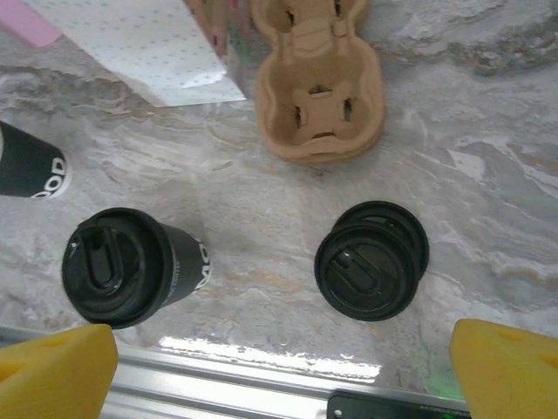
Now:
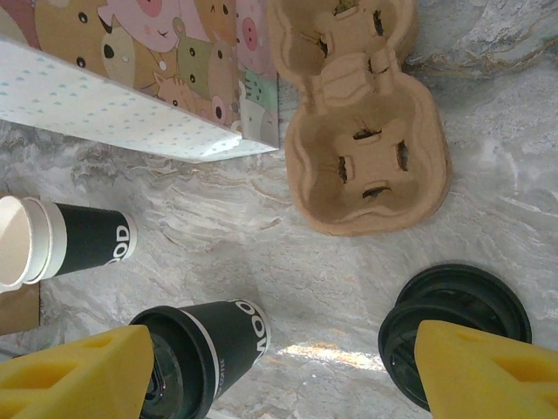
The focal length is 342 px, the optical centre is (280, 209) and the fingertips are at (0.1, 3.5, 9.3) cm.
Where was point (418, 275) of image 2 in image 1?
[350, 209]
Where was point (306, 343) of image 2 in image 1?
[246, 273]
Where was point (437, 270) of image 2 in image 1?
[366, 204]
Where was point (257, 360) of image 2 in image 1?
[198, 286]
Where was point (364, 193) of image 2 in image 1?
[313, 136]
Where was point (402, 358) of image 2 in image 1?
[336, 268]
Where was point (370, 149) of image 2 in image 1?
[322, 102]
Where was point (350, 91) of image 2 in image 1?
[315, 45]
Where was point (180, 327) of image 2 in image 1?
[145, 224]
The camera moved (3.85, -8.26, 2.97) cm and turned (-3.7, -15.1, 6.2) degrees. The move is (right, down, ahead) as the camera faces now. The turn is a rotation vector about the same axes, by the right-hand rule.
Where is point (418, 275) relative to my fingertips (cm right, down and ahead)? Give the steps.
In image 1: (350, 209)
Lens distortion: small
Without the rotation = (350, 209) rotated by (3.7, 15.1, -6.2) degrees = (450, 172)
Parallax in y = 172 − 275 = -103 px
Pixels from centre = 172 − 209 = -37 px
Depth = (focal length × move down − pixels from centre × move ahead) / parallax = (342 × (-8.26) − (-37) × 2.97) / (-103) = (-2824.92 − (-109.89)) / (-103) = -2715.03 / (-103) = 26.4 cm
Right of the camera = (x − centre x) × depth / focal length = (418 − 280) × 26.4 / 342 = 10.7 cm
Down from the camera = (y − centre y) × depth / focal length = (275 − 209) × 26.4 / 342 = 5.1 cm
Offset = (right, down, depth) − fingertips = (10.7, 5.1, 26.4) − (0.1, 3.5, 9.3) = (10.6, 1.6, 17.1) cm
Between the fingers? no
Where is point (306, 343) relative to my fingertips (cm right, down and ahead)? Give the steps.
In image 1: (246, 273)
Lens distortion: small
Without the rotation = (246, 273) rotated by (3.7, 15.1, -6.2) degrees = (342, 249)
Parallax in y = 249 − 343 = -94 px
Pixels from centre = 249 − 209 = 40 px
Depth = (focal length × move down − pixels from centre × move ahead) / parallax = (342 × (-8.26) − 40 × 2.97) / (-94) = (-2824.92 − 118.8) / (-94) = -2943.72 / (-94) = 31.3 cm
Right of the camera = (x − centre x) × depth / focal length = (306 − 280) × 31.3 / 342 = 2.4 cm
Down from the camera = (y − centre y) × depth / focal length = (343 − 209) × 31.3 / 342 = 12.3 cm
Offset = (right, down, depth) − fingertips = (2.4, 12.3, 31.3) − (0.1, 3.5, 9.3) = (2.3, 8.8, 22.0) cm
Between the fingers? no
